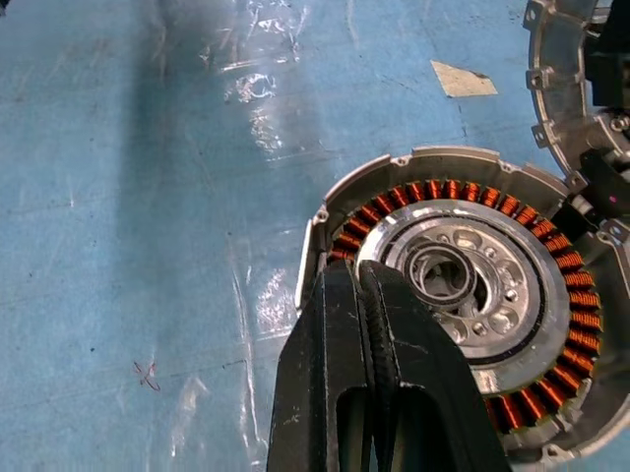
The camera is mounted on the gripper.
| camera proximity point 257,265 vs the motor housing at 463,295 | the motor housing at 463,295 |
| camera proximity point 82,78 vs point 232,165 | point 232,165 |
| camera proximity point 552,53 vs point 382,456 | point 382,456 |
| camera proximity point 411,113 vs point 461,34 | point 411,113 |
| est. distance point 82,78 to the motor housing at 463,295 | 22.2 centimeters |
